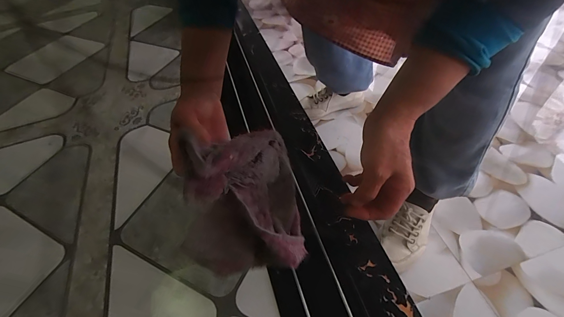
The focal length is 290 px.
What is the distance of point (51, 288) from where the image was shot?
18.62 inches

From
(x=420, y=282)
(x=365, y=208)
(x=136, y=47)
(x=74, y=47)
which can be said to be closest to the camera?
(x=365, y=208)

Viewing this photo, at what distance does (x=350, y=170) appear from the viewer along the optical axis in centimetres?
80.1

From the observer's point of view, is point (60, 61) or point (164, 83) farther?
point (60, 61)

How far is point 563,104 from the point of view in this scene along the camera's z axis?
0.882m

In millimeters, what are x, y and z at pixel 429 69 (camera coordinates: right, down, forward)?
(156, -95, 306)

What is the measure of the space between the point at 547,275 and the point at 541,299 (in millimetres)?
57

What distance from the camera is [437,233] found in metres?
0.659

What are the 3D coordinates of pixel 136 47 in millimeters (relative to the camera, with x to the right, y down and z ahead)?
(-509, -387, 1006)

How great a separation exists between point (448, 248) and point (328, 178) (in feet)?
1.072

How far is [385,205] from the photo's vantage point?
12.99 inches

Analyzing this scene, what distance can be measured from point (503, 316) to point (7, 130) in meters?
1.243

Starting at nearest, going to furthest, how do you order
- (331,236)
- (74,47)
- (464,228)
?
(331,236) → (464,228) → (74,47)

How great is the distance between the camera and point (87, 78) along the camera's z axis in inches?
34.91

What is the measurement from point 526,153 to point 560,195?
0.131 metres

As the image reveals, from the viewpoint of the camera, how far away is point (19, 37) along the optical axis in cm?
128.8

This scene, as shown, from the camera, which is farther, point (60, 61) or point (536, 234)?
point (60, 61)

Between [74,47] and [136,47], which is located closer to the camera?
[136,47]

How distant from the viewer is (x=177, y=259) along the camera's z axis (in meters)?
0.483

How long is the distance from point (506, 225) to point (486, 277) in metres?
0.145

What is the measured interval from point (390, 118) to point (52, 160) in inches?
29.60

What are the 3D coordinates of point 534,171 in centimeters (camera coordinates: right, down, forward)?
(66.1, 3.4, 75.2)

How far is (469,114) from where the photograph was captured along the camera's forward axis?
1.385ft
